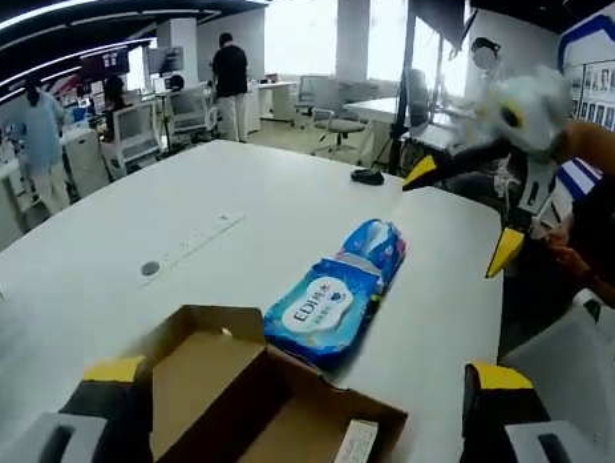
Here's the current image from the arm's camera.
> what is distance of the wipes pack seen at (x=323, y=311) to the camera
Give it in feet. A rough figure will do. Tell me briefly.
Looks like 1 foot.
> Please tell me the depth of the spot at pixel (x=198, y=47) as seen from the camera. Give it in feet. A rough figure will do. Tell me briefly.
About 16 feet.
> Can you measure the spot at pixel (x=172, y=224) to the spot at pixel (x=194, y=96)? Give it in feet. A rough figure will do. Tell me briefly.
About 9 feet apart.
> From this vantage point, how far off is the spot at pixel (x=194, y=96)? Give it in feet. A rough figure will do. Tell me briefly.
9 feet, roughly.
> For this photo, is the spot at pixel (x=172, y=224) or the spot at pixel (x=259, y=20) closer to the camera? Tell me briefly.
The spot at pixel (x=172, y=224), by the look of it.
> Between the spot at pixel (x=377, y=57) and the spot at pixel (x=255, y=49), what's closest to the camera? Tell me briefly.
I'd say the spot at pixel (x=377, y=57).
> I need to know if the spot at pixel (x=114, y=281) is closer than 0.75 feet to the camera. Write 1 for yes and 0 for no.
0
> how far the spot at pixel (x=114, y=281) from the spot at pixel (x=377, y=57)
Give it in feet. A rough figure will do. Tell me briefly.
Around 15 feet.
